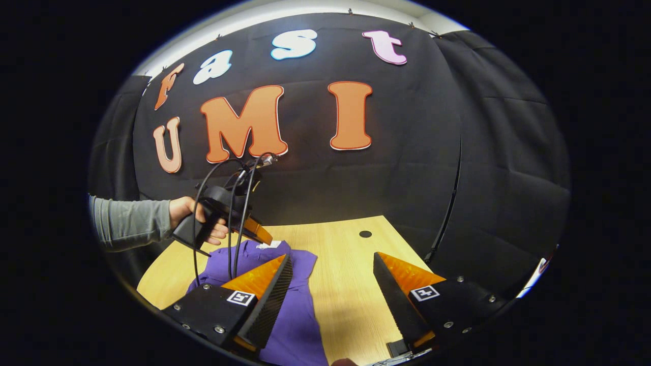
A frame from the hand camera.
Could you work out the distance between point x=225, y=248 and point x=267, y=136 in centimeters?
roughly 52.1 cm
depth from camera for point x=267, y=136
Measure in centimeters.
51.9 cm or so.
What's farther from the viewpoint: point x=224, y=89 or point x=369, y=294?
That's point x=224, y=89.
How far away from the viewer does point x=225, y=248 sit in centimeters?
52.4 cm.
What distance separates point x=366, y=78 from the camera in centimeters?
Maybe 45.3 cm.
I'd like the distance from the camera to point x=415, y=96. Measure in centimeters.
Point x=415, y=96 sits about 49.0 cm away.
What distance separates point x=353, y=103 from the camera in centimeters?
About 49.5 cm.
